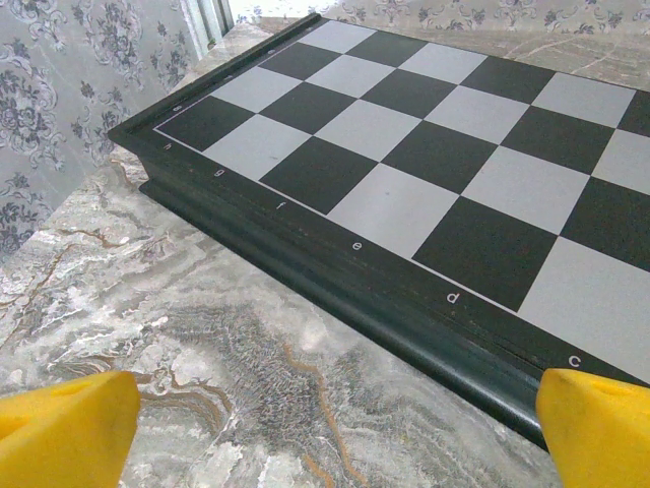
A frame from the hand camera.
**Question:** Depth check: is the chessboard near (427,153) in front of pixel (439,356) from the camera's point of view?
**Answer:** No.

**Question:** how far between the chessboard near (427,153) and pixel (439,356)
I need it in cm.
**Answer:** approx 9.2 cm

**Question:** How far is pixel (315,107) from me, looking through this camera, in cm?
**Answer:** It's 21.7 cm away.

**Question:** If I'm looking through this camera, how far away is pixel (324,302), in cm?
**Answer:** Close to 17.7 cm.

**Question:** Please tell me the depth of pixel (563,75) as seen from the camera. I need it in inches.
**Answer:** 8.6 in.

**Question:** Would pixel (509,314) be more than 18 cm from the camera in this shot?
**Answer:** No.

